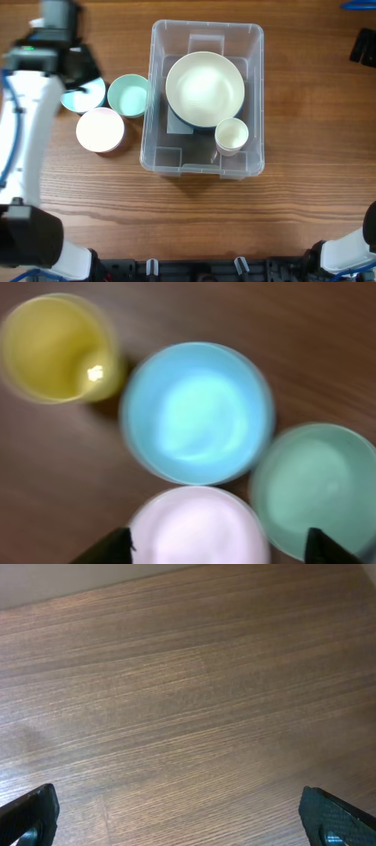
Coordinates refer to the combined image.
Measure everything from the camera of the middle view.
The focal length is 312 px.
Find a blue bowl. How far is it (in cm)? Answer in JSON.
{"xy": [197, 412], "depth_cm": 30.5}
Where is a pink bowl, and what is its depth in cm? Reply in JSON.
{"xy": [199, 546], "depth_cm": 30.4}
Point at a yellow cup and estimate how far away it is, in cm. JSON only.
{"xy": [53, 348], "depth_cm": 25.7}
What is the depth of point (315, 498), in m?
0.310
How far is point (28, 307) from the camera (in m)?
0.218
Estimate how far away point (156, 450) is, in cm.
29.2
